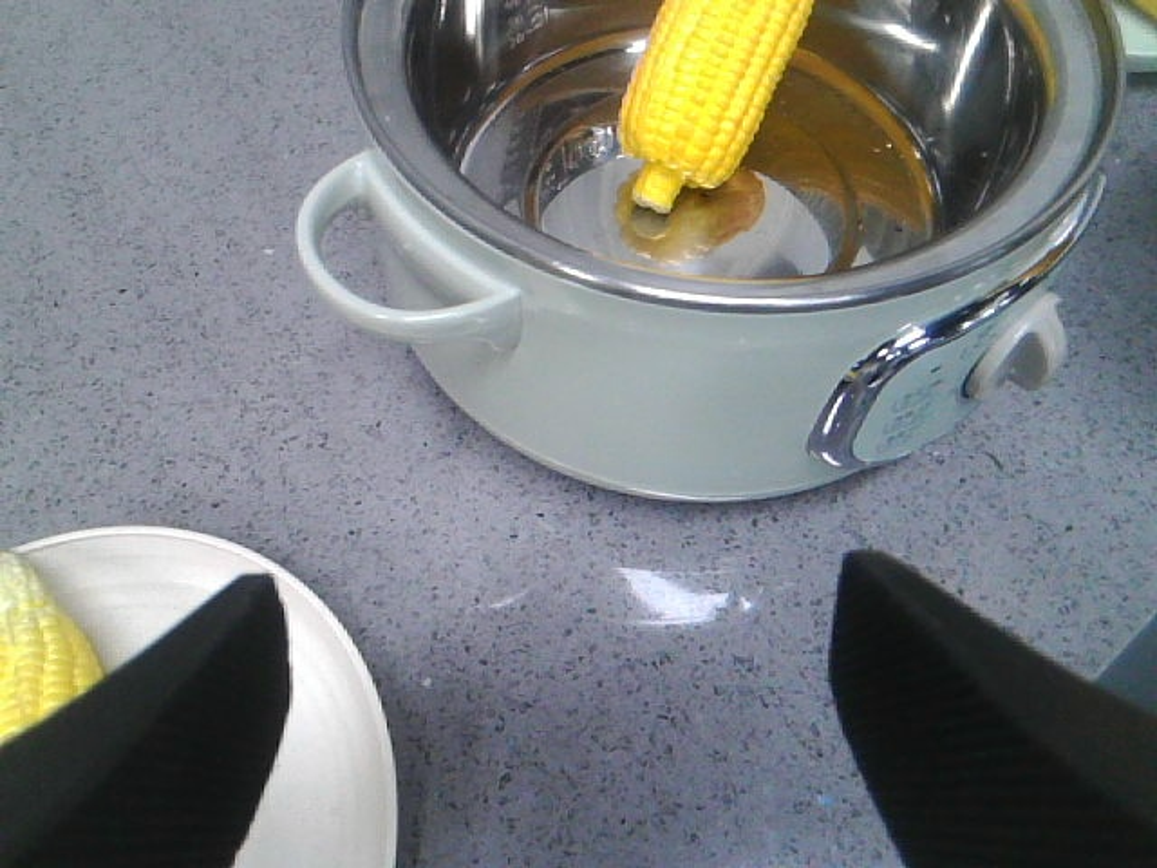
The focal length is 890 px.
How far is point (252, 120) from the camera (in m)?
0.452
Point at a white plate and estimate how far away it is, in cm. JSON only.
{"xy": [127, 583], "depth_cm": 30.9}
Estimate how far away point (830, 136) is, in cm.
37.9
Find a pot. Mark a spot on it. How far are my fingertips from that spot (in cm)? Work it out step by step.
Where the fingertips would meet: at (563, 619), depth ≈ 12.0 cm
Pot: at (765, 342), depth ≈ 23.6 cm
Ahead = object depth − fingertip depth = 23.6 − 12.0 = 11.6 cm
Right of the fingertips ≈ 5.3 cm
Down from the fingertips ≈ -4.4 cm
Total distance = √(ahead² + right² + down²) = √(11.6² + 5.3² + (-4.4)²) = 13.5 cm
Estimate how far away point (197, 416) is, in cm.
36.2
